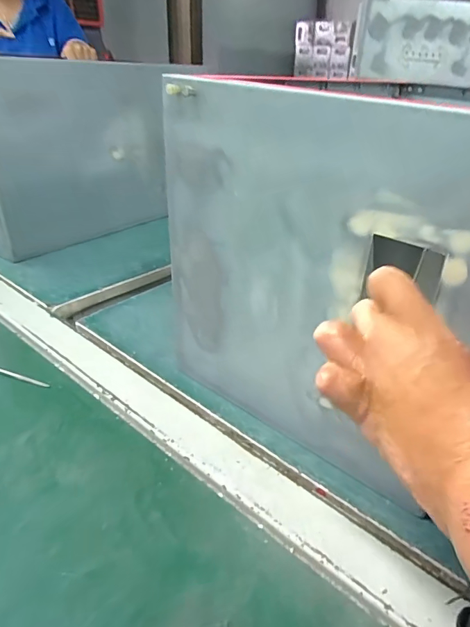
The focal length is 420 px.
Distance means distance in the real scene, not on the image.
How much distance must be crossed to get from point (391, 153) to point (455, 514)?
20.4cm

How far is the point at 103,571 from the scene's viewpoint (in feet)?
1.079

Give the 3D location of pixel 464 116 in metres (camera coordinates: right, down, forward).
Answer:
(0.126, -0.108, 0.220)

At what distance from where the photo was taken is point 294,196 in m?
0.310

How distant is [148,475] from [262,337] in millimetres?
164

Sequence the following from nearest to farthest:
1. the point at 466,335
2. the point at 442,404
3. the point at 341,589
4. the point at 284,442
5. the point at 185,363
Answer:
the point at 442,404, the point at 466,335, the point at 341,589, the point at 284,442, the point at 185,363

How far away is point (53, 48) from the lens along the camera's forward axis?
1.138 m

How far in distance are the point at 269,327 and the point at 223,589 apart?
206 mm

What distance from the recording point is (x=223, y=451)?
403 millimetres

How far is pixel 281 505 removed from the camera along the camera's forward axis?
35.6 centimetres

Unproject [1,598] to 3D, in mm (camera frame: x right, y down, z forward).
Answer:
(-162, 199, 313)

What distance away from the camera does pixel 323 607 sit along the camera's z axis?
0.990 feet

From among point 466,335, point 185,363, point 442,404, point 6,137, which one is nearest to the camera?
point 442,404

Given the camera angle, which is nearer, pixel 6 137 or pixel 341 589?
pixel 341 589

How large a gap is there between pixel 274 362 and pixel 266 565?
6.50 inches

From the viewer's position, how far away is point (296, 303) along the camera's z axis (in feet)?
1.163

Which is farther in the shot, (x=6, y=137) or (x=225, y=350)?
(x=6, y=137)

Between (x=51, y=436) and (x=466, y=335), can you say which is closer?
(x=466, y=335)

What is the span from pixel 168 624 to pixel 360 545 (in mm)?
150

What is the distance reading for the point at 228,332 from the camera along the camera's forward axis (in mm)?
427

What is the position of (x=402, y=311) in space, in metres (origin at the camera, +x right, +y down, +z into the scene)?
(0.088, -0.001, 0.215)

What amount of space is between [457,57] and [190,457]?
192.0 centimetres

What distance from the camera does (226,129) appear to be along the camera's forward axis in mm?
328
